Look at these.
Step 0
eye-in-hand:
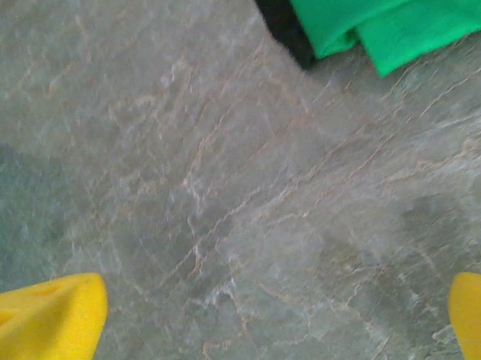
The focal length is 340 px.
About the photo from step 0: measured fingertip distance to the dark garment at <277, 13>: 16.0 centimetres.
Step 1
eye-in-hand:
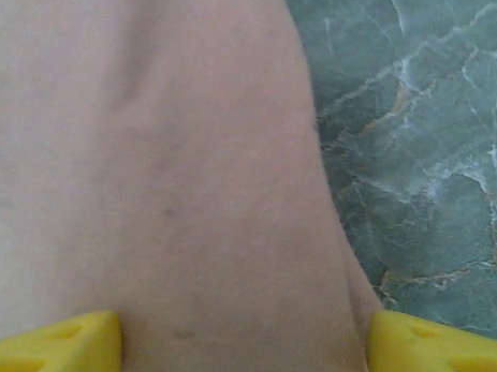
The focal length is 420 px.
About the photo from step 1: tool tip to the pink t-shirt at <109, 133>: 5.6 centimetres.
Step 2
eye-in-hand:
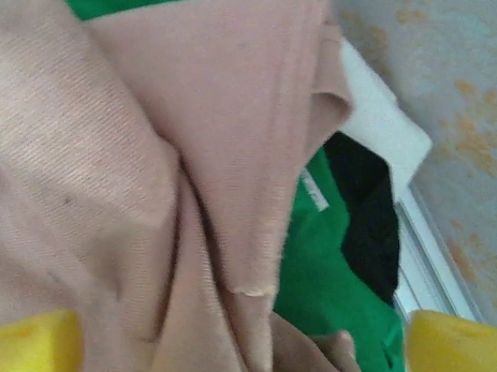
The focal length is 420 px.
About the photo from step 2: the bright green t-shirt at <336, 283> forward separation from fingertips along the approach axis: 4.8 centimetres.
